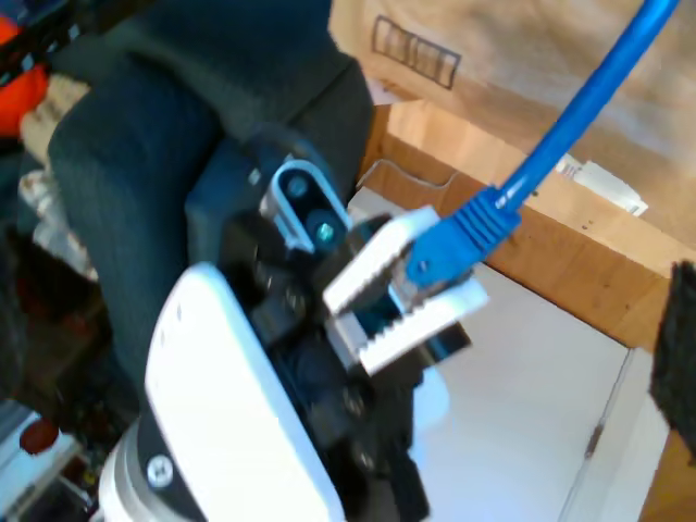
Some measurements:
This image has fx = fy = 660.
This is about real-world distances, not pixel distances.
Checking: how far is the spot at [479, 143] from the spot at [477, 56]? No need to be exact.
Approx. 180 mm.
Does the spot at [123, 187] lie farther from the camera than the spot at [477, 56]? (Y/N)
Y.
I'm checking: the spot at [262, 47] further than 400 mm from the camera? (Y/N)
Y.
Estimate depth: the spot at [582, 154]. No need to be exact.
Approx. 507 mm.
